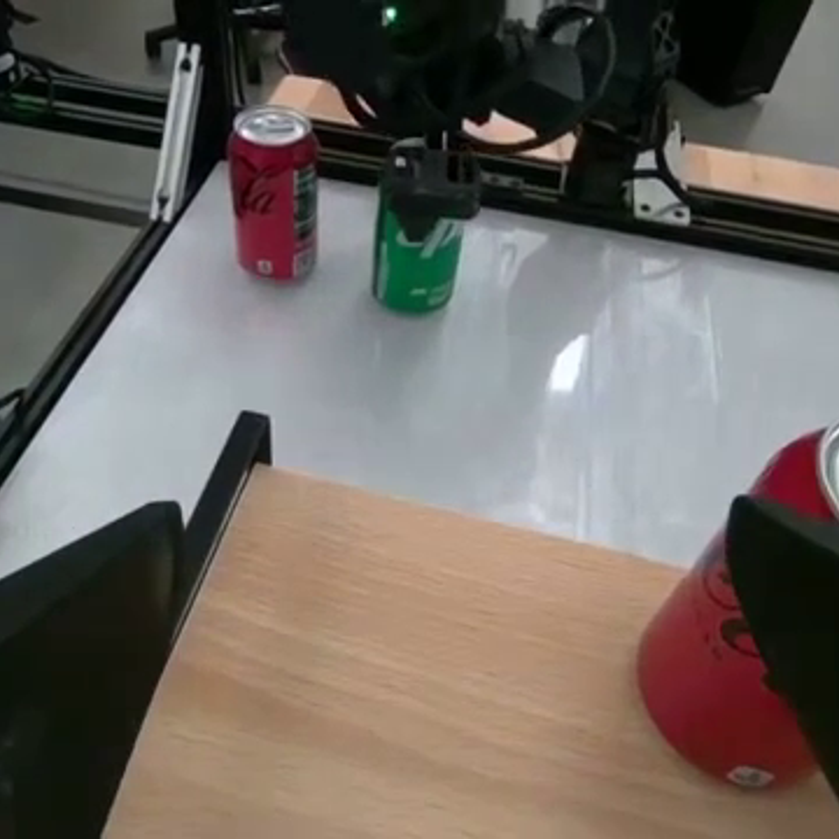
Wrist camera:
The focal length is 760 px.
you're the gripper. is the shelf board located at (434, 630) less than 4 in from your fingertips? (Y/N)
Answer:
N.
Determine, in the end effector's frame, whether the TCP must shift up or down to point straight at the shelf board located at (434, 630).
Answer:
Down.
